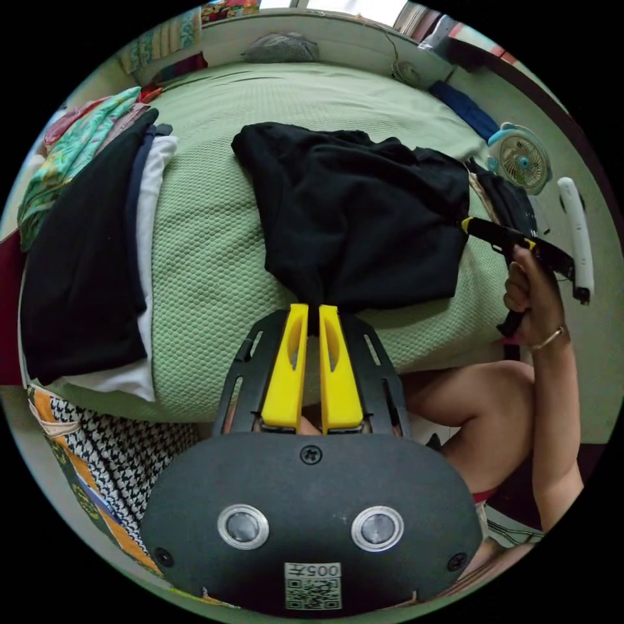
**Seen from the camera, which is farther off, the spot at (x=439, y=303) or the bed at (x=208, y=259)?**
spot at (x=439, y=303)

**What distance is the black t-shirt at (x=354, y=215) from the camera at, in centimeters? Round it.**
20

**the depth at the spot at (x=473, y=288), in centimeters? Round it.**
23

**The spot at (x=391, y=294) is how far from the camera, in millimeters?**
205

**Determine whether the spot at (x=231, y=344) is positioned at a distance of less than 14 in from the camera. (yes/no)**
yes

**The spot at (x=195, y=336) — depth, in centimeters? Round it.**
18

